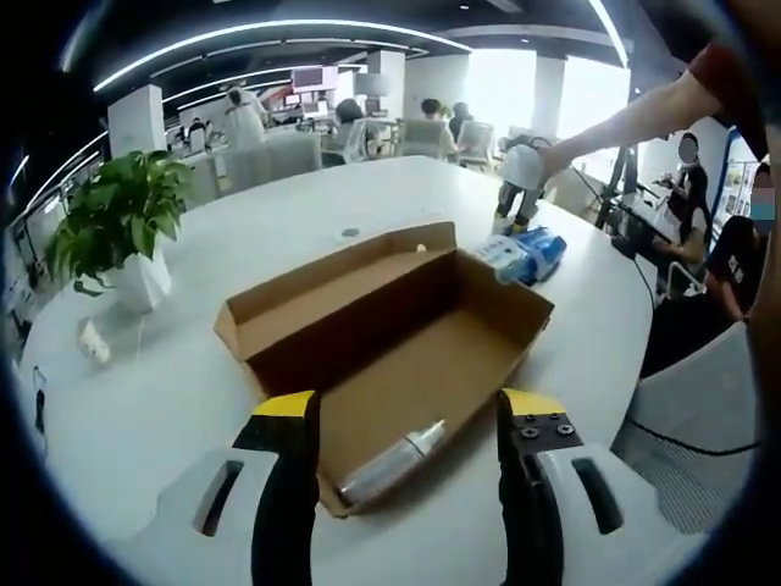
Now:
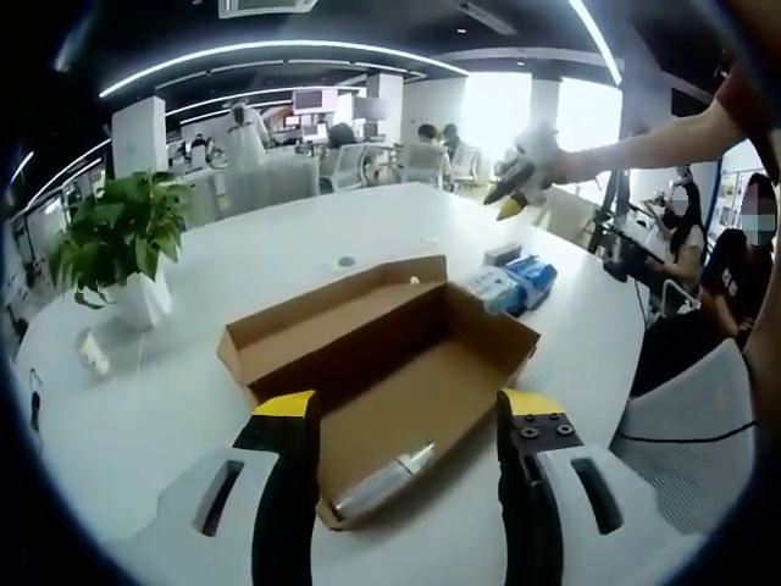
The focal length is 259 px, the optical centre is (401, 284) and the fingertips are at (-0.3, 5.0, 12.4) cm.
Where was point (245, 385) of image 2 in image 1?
[244, 360]
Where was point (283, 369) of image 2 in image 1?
[284, 341]
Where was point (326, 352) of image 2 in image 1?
[329, 322]
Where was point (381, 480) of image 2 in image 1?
[388, 461]
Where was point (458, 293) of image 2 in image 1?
[468, 260]
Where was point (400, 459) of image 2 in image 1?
[409, 436]
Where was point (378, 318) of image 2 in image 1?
[384, 286]
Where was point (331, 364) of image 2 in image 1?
[335, 334]
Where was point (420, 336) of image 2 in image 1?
[429, 303]
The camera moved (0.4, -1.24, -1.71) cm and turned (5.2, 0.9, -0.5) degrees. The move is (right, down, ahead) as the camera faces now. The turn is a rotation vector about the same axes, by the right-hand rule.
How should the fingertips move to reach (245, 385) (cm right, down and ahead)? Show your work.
In image 1: (244, 360)
Lens distortion: too large to triangulate
Depth: about 19.7 cm
Right of the camera: about -14.6 cm
Down from the camera: about 9.4 cm
Offset = (right, down, depth) - fingertips = (-14.6, 9.4, 19.7) - (-0.3, 5.0, 12.4) = (-14.3, 4.4, 7.3) cm
If I closed now, would that point be between the fingertips? no
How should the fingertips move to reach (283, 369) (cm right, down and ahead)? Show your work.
In image 1: (284, 341)
Lens distortion: too large to triangulate
Depth: about 22.2 cm
Right of the camera: about -11.4 cm
Down from the camera: about 8.2 cm
Offset = (right, down, depth) - fingertips = (-11.4, 8.2, 22.2) - (-0.3, 5.0, 12.4) = (-11.1, 3.2, 9.8) cm
If I closed now, would that point be between the fingertips? no
